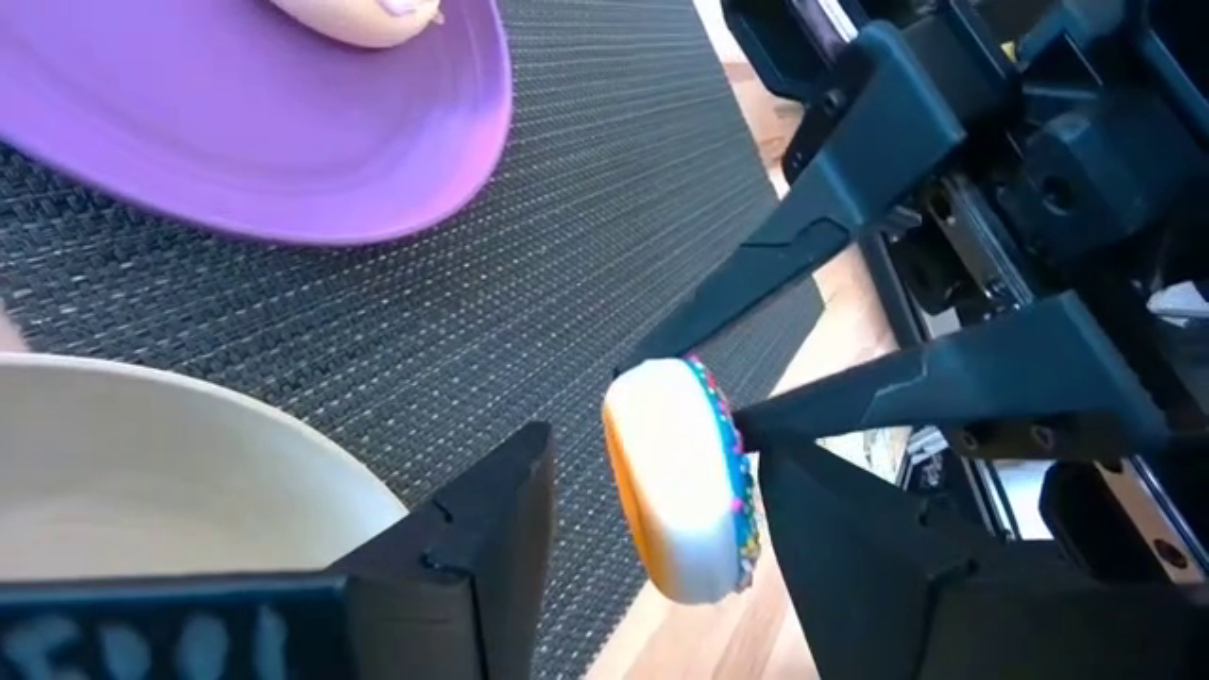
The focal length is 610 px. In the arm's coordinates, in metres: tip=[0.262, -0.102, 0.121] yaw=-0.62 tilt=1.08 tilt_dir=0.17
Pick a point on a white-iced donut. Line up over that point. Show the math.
White-iced donut: at (682, 473)
Spot straight below the gripper: (365, 487)
Offset right in the image ~ -0.005 m (measured in the arm's xy plane; from this camera angle, the point appears right of the landing spot)
Offset up in the image ~ -0.005 m (measured in the arm's xy plane; from this camera angle, the point appears above the landing spot)
Image right, in the arm's axes = (cos(yaw), sin(yaw)) = (cos(-0.62), sin(-0.62)) = (0.814, -0.581)
Image up, in the arm's axes = (-sin(yaw), cos(yaw)) = (0.581, 0.814)
Move = offset right * image right + offset up * image up = -0.005 * (0.814, -0.581) + (-0.005) * (0.581, 0.814) = (-0.007, -0.001) m
Target = tip + move = (0.262, -0.102) + (-0.007, -0.001) = (0.255, -0.103) m
Distance to move = sqrt((-0.007)**2 + (-0.001)**2) = 0.007 m
Lined up already (within 0.02 m)? 0.007 < 0.02, so yes
